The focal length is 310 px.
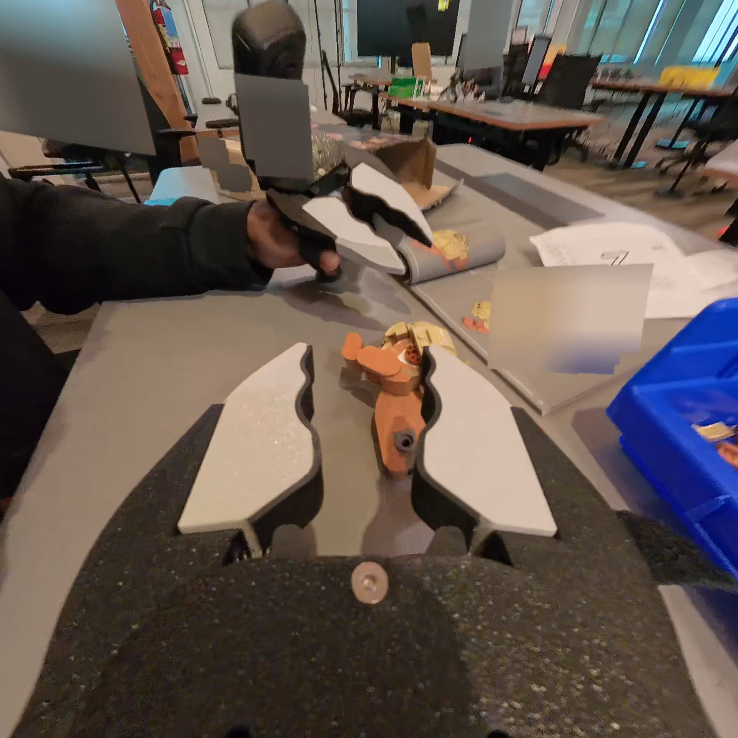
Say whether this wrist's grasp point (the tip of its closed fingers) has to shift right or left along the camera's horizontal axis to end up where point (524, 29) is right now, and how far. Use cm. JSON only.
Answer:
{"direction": "right", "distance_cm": 222.3}

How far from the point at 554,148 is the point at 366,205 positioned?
3.12m

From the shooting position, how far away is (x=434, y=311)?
1.000 feet

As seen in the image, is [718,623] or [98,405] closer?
[718,623]

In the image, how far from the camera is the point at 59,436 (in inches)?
8.28

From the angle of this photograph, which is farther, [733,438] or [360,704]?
[733,438]

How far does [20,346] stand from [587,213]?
70.1 cm

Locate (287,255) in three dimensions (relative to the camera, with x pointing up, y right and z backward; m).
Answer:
(0.109, -0.078, -0.297)

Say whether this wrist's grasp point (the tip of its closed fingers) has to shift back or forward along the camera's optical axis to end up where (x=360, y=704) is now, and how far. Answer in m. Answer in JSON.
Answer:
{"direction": "back", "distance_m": 0.106}

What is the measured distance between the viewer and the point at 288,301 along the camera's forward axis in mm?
325

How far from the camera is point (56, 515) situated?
0.572 feet

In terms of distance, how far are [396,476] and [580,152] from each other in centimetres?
590.2

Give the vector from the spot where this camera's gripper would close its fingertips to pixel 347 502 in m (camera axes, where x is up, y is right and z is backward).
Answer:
(-0.087, -0.012, -0.036)

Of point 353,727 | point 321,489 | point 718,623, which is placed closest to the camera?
point 353,727

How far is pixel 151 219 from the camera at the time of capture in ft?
0.96

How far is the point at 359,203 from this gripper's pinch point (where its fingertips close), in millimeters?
172

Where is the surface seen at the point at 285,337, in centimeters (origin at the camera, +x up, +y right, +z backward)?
(2.9, -7.6, -28.5)

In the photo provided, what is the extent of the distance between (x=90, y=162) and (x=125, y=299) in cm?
36.5

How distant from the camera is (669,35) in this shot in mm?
4658

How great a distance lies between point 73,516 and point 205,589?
0.19 metres

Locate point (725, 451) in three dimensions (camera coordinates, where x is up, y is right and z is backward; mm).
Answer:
(-51, 220, -192)

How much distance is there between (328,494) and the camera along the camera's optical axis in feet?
0.60

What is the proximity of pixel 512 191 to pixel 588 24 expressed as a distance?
296.96 inches

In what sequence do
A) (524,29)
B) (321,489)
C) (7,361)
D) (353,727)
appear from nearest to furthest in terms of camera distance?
(353,727), (321,489), (7,361), (524,29)

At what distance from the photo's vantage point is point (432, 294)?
1.068ft

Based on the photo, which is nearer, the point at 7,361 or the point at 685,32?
the point at 7,361

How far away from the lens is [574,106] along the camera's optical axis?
2.47 metres
